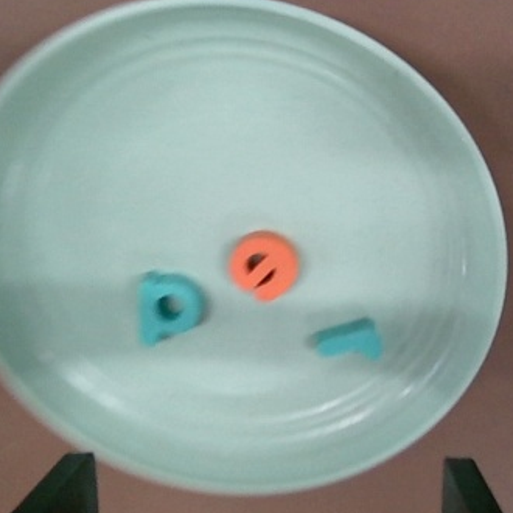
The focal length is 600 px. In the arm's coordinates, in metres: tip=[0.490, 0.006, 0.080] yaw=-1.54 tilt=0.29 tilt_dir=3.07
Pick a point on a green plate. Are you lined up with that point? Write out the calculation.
Green plate: at (17, 174)
Spot straight below the gripper: (292, 316)
Gap right in the picture ≈ -0.096 m
Gap up in the picture ≈ 0.062 m
Picture right, in the arm's axes = (cos(yaw), sin(yaw)) = (cos(-1.54), sin(-1.54)) = (0.031, -1.000)
Picture up, in the arm's axes = (-sin(yaw), cos(yaw)) = (1.000, 0.031)
Move = gap right × picture right + gap up × picture up = -0.096 × (0.031, -1.000) + 0.062 × (1.000, 0.031) = (0.059, 0.098) m
Goal = tip + move = (0.490, 0.006) + (0.059, 0.098) = (0.549, 0.104) m
Length of the move = √(0.059² + 0.098²) = 0.114 m
Lined up (within 0.02 m)? 0.114 ≥ 0.02, so no
